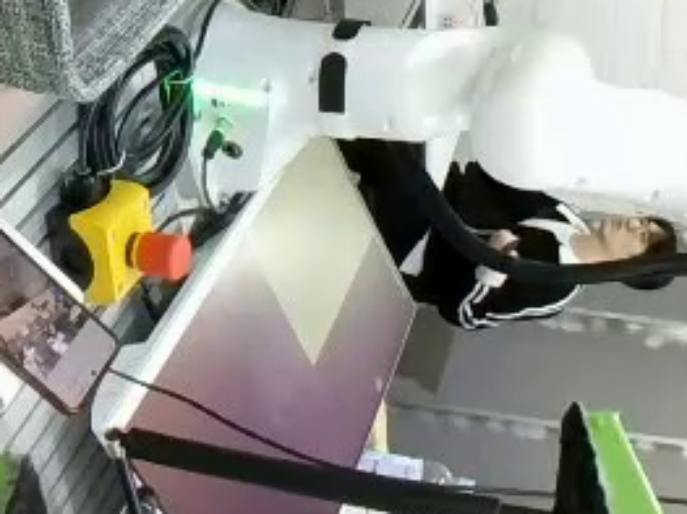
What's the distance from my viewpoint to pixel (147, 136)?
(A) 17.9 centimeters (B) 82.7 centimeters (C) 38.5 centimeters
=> B
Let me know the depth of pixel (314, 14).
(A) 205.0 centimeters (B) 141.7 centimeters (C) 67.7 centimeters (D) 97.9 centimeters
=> A
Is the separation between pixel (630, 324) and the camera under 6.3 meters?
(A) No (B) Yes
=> B
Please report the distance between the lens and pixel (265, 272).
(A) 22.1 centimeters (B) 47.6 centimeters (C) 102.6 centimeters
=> C
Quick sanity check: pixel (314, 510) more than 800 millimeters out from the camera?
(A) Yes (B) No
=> A
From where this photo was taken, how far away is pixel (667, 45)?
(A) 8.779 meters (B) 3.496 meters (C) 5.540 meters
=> B
